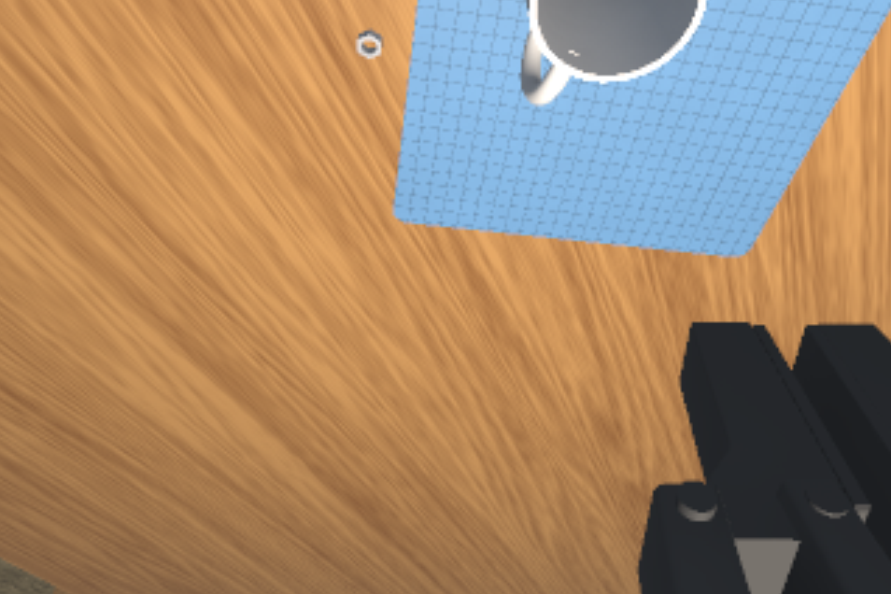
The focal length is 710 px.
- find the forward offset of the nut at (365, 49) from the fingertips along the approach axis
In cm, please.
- 29.1 cm
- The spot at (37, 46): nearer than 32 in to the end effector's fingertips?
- Yes
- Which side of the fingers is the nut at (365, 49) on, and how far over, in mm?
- Left 109 mm
